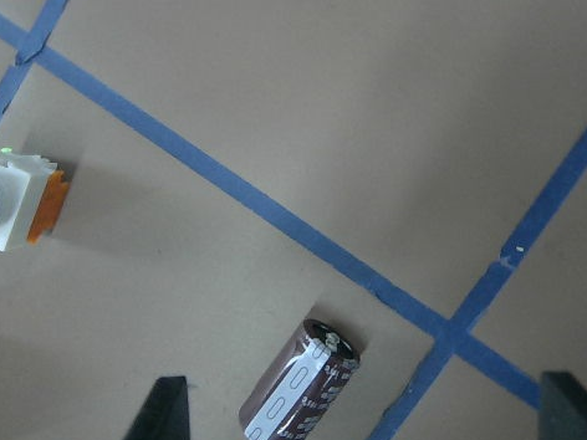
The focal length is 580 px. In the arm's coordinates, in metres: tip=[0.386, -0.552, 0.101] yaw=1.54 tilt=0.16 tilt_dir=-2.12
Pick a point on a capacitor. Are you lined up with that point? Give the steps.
Capacitor: at (317, 359)
Going straight down, the gripper lands at: (373, 301)
Offset right in the image ≈ -0.021 m
Offset up in the image ≈ -0.017 m
Image right, in the arm's axes = (cos(yaw), sin(yaw)) = (cos(1.54), sin(1.54)) = (0.031, 1.000)
Image up, in the arm's axes = (-sin(yaw), cos(yaw)) = (-1.000, 0.031)
Move = offset right × image right + offset up × image up = -0.021 × (0.031, 1.000) + (-0.017) × (-1.000, 0.031) = (0.016, -0.022) m
Goal = tip + move = (0.386, -0.552) + (0.016, -0.022) = (0.402, -0.574) m
Length of the move = √(0.016² + (-0.022)²) = 0.027 m
Lined up (within 0.02 m)? 0.027 ≥ 0.02, so no
